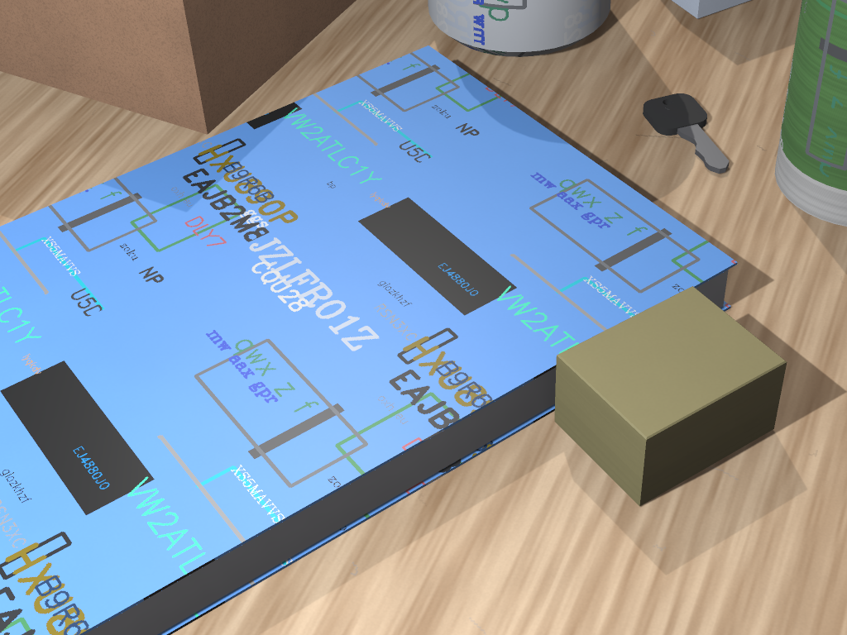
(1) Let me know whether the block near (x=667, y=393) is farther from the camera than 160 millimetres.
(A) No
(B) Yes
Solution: B
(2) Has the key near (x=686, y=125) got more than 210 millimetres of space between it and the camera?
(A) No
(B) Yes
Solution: B
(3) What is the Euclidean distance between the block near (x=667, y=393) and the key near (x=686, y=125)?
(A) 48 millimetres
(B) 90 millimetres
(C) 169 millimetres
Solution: C
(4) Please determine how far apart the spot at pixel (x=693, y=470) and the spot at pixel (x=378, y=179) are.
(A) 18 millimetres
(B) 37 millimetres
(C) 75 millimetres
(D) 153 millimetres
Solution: D
